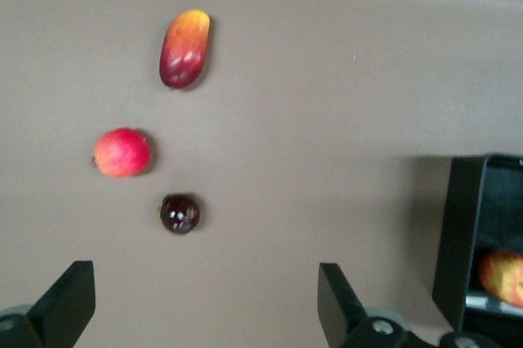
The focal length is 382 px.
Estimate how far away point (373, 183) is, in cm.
56.8
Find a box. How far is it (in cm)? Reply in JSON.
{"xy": [456, 232], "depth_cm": 50.9}
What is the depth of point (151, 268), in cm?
61.0
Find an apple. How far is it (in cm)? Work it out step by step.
Position in the image: (510, 278)
Opposite edges: (509, 251), (509, 304)
Size in pixels = 304 - 251 = 53 px
Real size ~ 6.7 cm
Depth = focal length * real size / size in pixels = 382 * 6.7 / 53 = 48.3 cm
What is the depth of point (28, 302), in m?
0.64
